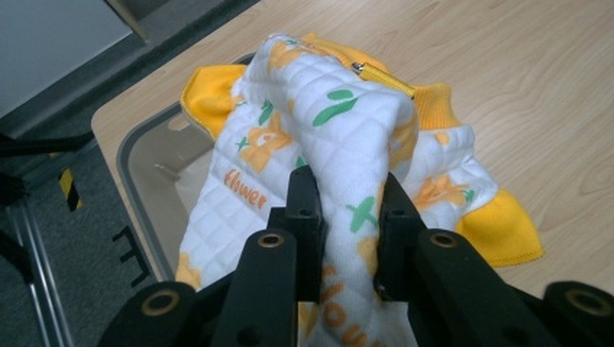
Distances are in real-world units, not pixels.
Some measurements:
Operator: How much distance lies between the spot at (160, 142) and the spot at (157, 18), point to point?
Robot: 1.274 m.
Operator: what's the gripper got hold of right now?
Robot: a white and yellow quilted garment
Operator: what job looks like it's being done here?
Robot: moving clothing into or out of a bin
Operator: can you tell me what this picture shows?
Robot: a black gripper is holding a piece of white quilted clothing with orange and green prints and yellow trim, over a grayish bin and a light wood tabletop.
Operator: I'd like the distance from the camera to the bin at (144, 174).
Robot: 0.331 m.
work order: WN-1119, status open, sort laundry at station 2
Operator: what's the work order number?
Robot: the work order number is WN-1119.
